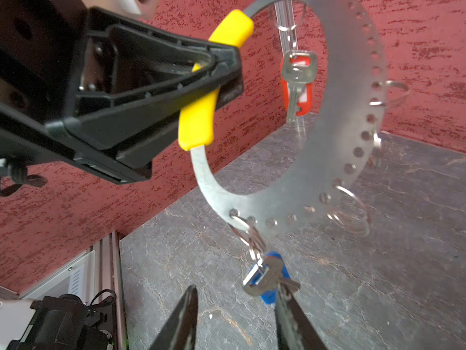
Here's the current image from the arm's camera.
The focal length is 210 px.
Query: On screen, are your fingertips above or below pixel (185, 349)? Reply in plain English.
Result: The fingertips appear above pixel (185, 349) in the image.
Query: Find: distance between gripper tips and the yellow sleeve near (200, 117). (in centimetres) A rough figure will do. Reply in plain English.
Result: The distance separating the yellow sleeve near (200, 117) from the fingertips is 8 cm.
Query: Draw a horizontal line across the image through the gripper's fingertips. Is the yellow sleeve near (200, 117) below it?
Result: No.
